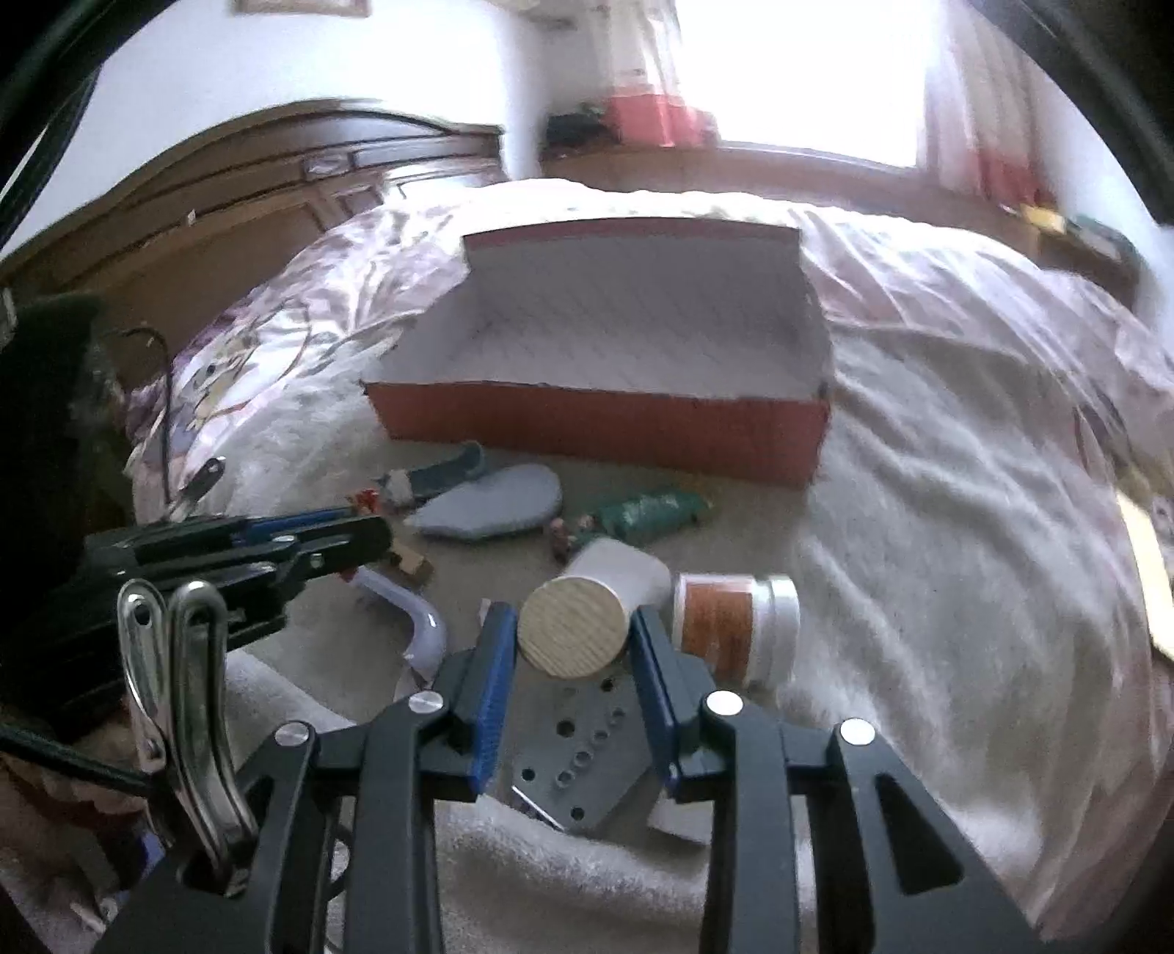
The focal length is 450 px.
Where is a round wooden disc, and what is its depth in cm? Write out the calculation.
Pixel: (572, 635)
Endpoints: (533, 665), (609, 589)
Apparent span = sqrt((609 - 533)^2 + (665 - 589)^2) = 107 px
Actual span ≈ 2.9 cm
Distance from the camera = focal length * actual span / apparent span = 450 * 2.9 / 107 = 12.2 cm
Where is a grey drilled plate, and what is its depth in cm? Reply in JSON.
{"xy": [581, 762], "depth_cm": 14.2}
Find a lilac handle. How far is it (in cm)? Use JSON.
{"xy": [417, 621], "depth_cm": 17.9}
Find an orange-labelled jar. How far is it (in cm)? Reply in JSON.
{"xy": [734, 635], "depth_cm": 13.4}
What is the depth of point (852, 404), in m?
0.24
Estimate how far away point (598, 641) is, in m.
0.11
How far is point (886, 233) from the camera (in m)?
0.42
